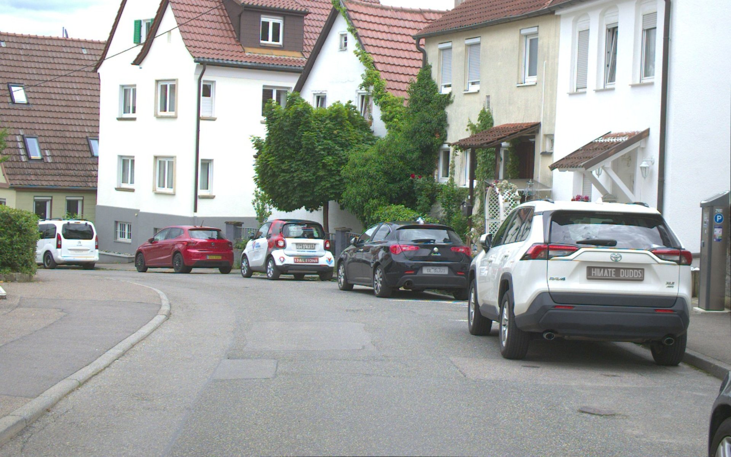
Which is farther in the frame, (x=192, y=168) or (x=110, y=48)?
(x=110, y=48)

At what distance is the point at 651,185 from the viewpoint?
24.4 meters

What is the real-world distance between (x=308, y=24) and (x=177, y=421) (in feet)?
139

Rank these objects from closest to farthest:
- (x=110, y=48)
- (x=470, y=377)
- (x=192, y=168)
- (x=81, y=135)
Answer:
1. (x=470, y=377)
2. (x=192, y=168)
3. (x=81, y=135)
4. (x=110, y=48)

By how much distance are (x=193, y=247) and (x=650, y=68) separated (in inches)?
681

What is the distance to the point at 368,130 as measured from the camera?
38678 millimetres

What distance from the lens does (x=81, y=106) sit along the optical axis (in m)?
59.8

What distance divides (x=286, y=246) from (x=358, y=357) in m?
19.3

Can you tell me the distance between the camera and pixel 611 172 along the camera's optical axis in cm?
2612

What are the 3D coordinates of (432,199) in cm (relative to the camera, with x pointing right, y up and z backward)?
(183, 64, -3450)

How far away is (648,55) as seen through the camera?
24970mm

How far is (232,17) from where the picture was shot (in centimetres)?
4934

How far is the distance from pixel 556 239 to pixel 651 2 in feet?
43.5

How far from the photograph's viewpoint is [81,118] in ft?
195

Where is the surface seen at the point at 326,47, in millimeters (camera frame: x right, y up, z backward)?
(-1180, 5626, -41984)

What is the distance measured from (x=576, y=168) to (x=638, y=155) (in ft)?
3.93

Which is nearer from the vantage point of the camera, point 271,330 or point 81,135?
point 271,330

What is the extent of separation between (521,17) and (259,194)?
20459 millimetres

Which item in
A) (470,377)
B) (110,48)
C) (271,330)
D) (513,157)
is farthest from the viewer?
(110,48)

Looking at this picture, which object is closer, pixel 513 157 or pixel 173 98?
pixel 513 157

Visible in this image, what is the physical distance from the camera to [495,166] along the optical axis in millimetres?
32073

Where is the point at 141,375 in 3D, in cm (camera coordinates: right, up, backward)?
(-196, -134, -1154)

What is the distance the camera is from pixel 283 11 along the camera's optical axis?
49.7 metres
